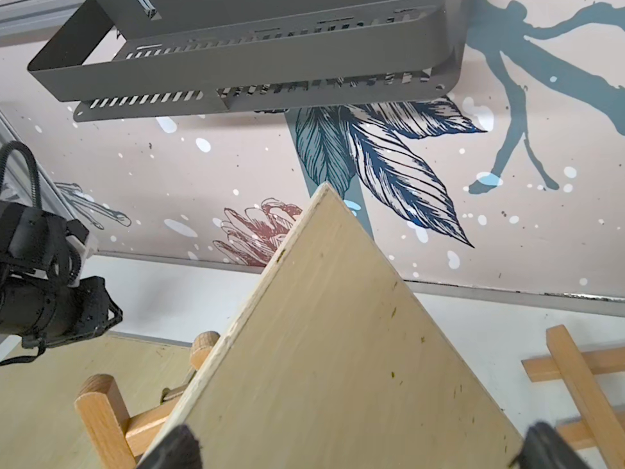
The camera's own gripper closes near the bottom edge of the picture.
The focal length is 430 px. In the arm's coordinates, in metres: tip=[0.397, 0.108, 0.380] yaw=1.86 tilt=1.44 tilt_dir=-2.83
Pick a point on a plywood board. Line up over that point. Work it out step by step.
Plywood board: at (361, 445)
Spot straight below the gripper: below the picture
Error right in the picture ≈ -0.026 m
Error up in the picture ≈ 0.067 m
Picture right, in the arm's axes = (cos(yaw), sin(yaw)) = (cos(1.86), sin(1.86)) = (-0.285, 0.958)
Picture up, in the arm's axes = (-sin(yaw), cos(yaw)) = (-0.958, -0.285)
Move = error right × picture right + error up × picture up = -0.026 × (-0.285, 0.958) + 0.067 × (-0.958, -0.285) = (-0.057, -0.044) m
New position = tip + move = (0.397, 0.108) + (-0.057, -0.044) = (0.340, 0.064) m
Distance to move = √((-0.057)² + (-0.044)²) = 0.072 m
Lined up before moving (within 0.02 m)? 0.072 ≥ 0.02, so no
